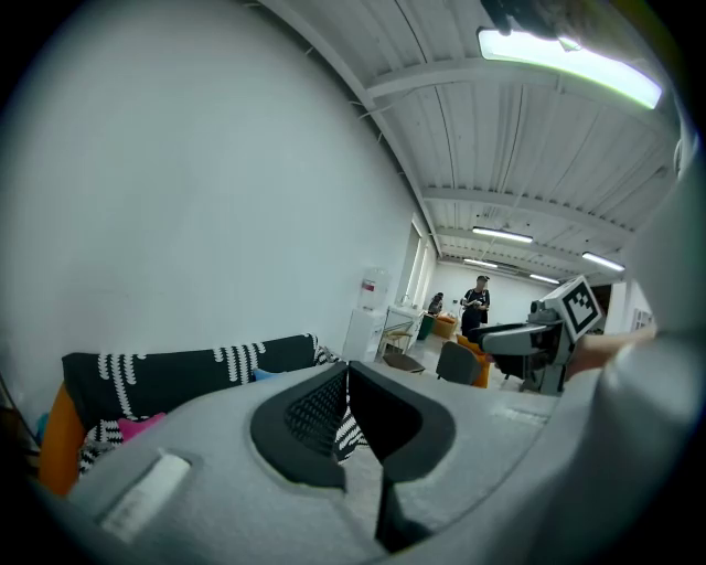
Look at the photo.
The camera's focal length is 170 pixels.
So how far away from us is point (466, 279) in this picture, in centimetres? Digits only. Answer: 512.5
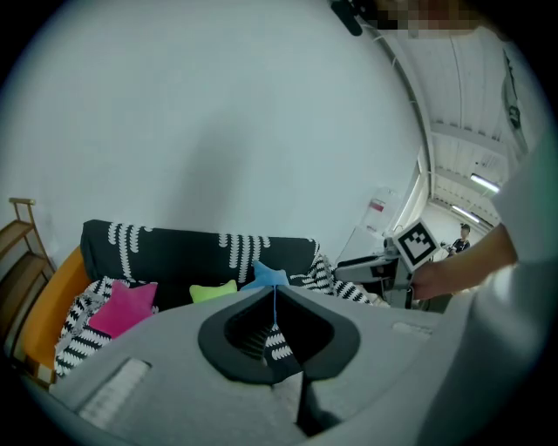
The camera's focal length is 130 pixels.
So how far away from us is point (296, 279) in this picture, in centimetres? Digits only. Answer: 97.8
